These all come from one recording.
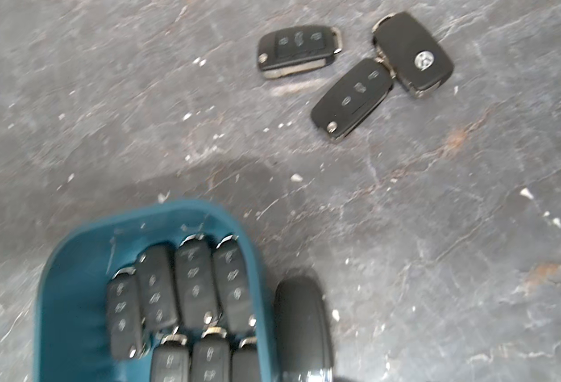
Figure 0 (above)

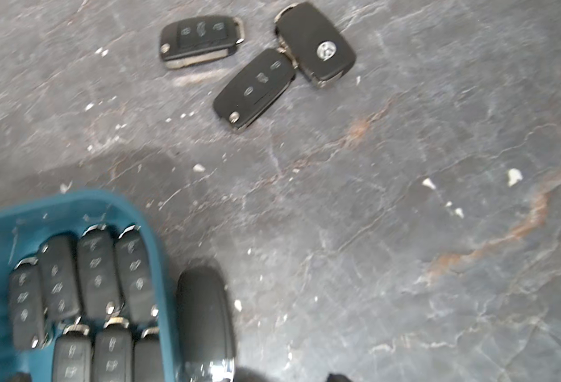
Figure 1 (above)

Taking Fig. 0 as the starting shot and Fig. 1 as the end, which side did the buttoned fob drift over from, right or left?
Right.
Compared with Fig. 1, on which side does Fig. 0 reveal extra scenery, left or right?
Left.
